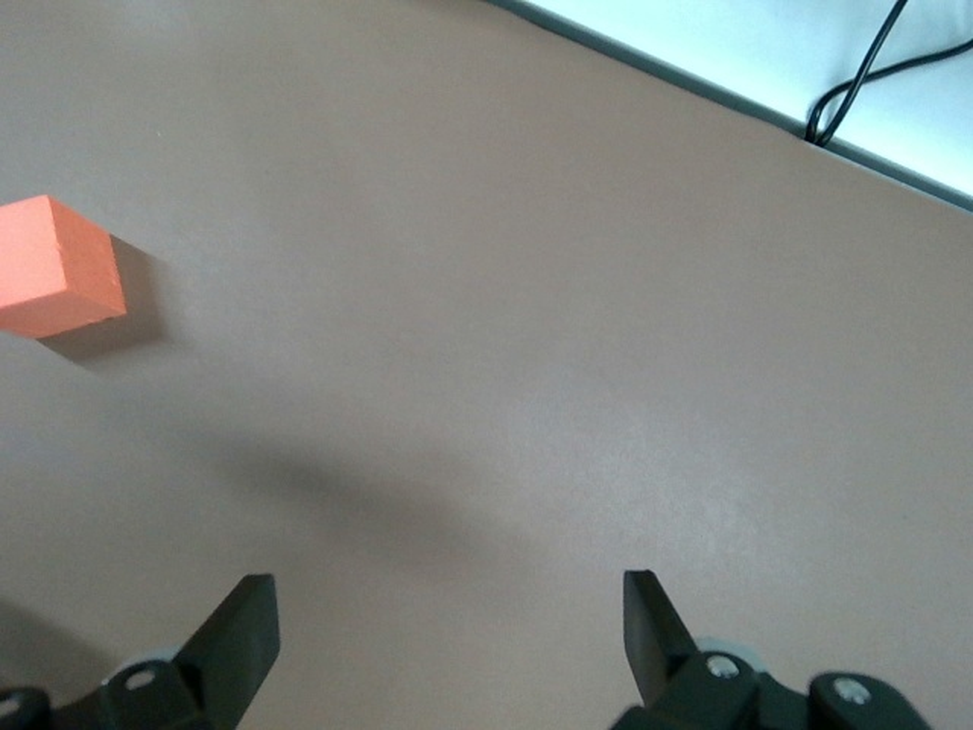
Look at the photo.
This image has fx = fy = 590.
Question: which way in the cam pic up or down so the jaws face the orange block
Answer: It's up.

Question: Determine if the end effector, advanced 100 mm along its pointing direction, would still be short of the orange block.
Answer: Yes.

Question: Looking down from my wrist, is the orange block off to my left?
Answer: Yes.

